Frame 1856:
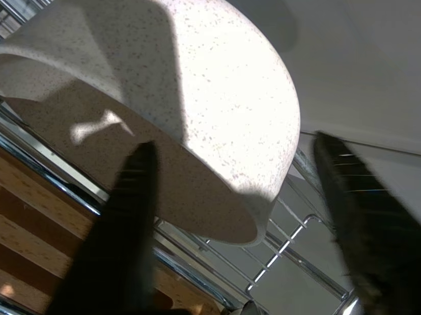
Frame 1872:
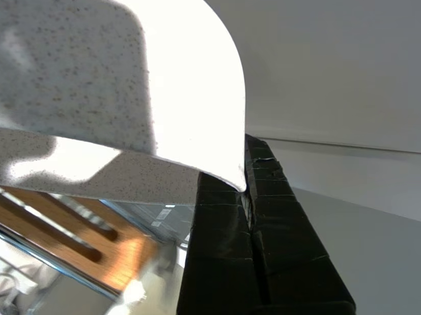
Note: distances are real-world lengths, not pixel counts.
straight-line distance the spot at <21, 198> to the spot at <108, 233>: 0.058 m
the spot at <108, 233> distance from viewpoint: 0.226 m
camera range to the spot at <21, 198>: 0.202 m
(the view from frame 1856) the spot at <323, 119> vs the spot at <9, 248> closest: The spot at <9, 248>
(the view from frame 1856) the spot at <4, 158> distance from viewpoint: 0.120 m
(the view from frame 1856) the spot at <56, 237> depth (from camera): 0.129 m
